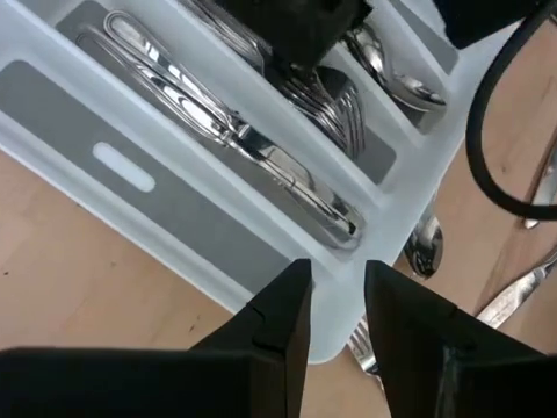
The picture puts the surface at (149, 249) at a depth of 0.228 m.
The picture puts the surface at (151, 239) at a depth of 0.230 m.
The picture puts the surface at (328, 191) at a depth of 0.259 m.
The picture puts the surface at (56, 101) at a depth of 0.224 m.
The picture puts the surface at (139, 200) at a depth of 0.232 m.
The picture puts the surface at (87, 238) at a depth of 0.225 m.
